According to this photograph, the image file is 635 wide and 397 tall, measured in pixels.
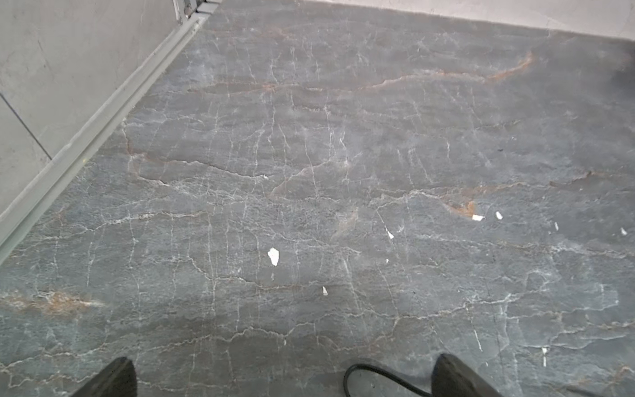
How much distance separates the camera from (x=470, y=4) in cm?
39.2

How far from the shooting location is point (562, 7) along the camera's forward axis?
384mm

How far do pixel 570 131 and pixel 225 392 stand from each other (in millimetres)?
301

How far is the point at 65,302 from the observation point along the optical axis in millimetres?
144

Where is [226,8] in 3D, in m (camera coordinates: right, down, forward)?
(-0.111, -0.212, 0.357)

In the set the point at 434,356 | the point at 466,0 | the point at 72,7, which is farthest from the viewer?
the point at 466,0

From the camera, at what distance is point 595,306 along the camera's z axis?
0.17 m

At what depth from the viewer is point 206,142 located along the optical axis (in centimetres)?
22.2

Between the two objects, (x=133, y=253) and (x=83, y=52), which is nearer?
(x=133, y=253)

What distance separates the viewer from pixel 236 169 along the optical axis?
0.21m

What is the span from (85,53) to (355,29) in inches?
10.95

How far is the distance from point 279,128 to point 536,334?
0.638 ft

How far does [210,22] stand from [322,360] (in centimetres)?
34.4

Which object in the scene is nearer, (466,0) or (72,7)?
(72,7)

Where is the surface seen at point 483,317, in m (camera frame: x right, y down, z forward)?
(0.084, 0.057, 0.165)

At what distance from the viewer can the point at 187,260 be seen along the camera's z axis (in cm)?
16.5

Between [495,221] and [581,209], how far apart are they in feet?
0.20

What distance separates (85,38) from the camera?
271 mm

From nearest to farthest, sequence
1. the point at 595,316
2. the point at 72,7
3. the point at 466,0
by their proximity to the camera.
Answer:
the point at 595,316, the point at 72,7, the point at 466,0

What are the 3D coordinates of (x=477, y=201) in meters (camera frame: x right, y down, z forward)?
(0.102, 0.002, 0.211)

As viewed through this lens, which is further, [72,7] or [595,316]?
[72,7]

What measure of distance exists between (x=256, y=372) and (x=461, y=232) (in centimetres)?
14.1

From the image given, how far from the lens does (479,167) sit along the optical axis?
0.23m
